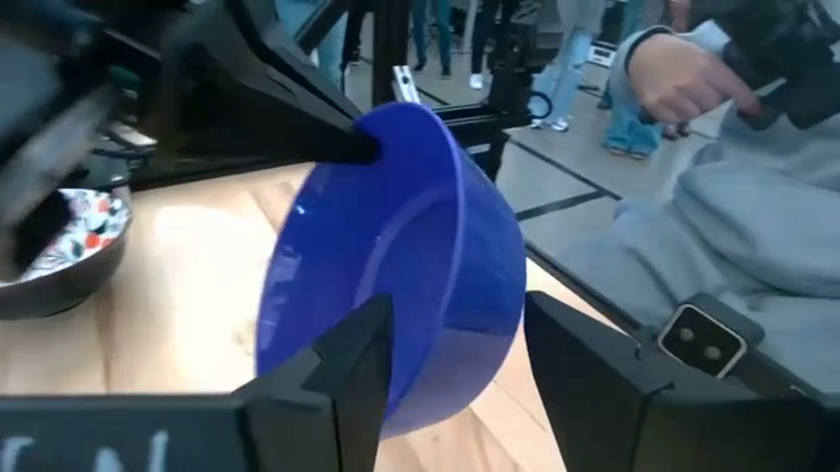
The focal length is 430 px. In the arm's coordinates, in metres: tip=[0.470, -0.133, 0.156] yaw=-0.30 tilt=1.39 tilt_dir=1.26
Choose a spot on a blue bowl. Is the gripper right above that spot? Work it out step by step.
Blue bowl: at (400, 228)
Where the gripper would land: (462, 314)
Error right in the picture ≈ -0.019 m
Error up in the picture ≈ 0.080 m
Picture right, in the arm's axes = (cos(yaw), sin(yaw)) = (cos(-0.30), sin(-0.30)) = (0.955, -0.296)
Picture up, in the arm's axes = (-sin(yaw), cos(yaw)) = (0.296, 0.955)
Move = error right · picture right + error up · picture up = -0.019 · (0.955, -0.296) + 0.080 · (0.296, 0.955) = (0.006, 0.082) m
Goal = tip + move = (0.470, -0.133) + (0.006, 0.082) = (0.476, -0.051) m
Distance to move = √(0.006² + 0.082²) = 0.082 m
Lined up (within 0.02 m)? 0.082 ≥ 0.02, so no
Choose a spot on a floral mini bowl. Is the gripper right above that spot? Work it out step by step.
Floral mini bowl: at (74, 268)
Where the gripper would land: (462, 314)
Error right in the picture ≈ -0.220 m
Error up in the picture ≈ 0.130 m
Picture right, in the arm's axes = (cos(yaw), sin(yaw)) = (cos(-0.30), sin(-0.30)) = (0.955, -0.296)
Picture up, in the arm's axes = (-sin(yaw), cos(yaw)) = (0.296, 0.955)
Move = error right · picture right + error up · picture up = -0.220 · (0.955, -0.296) + 0.130 · (0.296, 0.955) = (-0.172, 0.189) m
Goal = tip + move = (0.470, -0.133) + (-0.172, 0.189) = (0.298, 0.056) m
Distance to move = √((-0.172)² + 0.189²) = 0.256 m
Lined up (within 0.02 m)? 0.256 ≥ 0.02, so no
